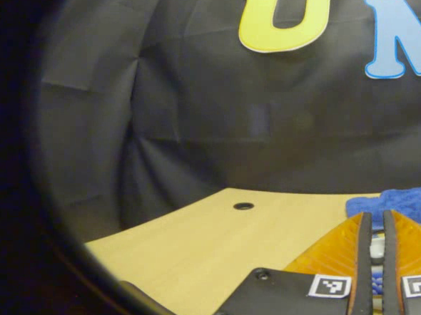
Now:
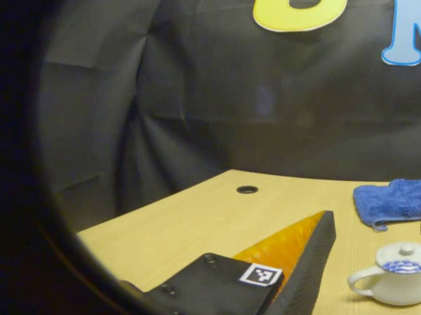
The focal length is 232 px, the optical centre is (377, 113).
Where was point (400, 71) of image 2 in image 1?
[385, 84]
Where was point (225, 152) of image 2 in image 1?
[220, 171]
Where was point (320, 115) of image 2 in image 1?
[310, 132]
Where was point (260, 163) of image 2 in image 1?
[255, 181]
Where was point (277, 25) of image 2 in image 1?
[262, 46]
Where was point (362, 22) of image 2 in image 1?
[344, 38]
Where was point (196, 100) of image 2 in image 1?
[190, 121]
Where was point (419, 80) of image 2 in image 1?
[404, 92]
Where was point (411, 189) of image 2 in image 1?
[402, 199]
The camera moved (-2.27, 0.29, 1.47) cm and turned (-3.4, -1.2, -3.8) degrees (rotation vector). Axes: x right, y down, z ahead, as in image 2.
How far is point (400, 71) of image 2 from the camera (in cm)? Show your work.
In image 1: (385, 84)
Lens distortion: too large to triangulate
Depth ≈ 63.1 cm
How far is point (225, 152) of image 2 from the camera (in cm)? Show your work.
In image 1: (220, 171)
Lens distortion: too large to triangulate
Depth ≈ 59.9 cm
